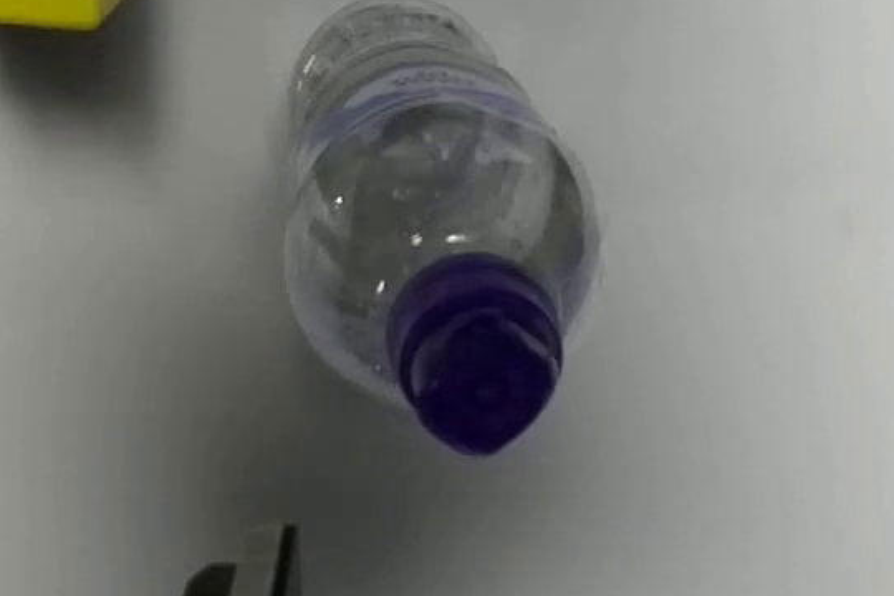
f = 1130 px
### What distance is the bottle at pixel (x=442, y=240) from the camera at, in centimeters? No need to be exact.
~23 centimeters

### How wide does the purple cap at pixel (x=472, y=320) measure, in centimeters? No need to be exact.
~3 centimeters

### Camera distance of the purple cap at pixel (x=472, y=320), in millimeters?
~198 millimeters

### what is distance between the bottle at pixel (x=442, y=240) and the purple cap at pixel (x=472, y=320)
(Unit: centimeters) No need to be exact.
~4 centimeters

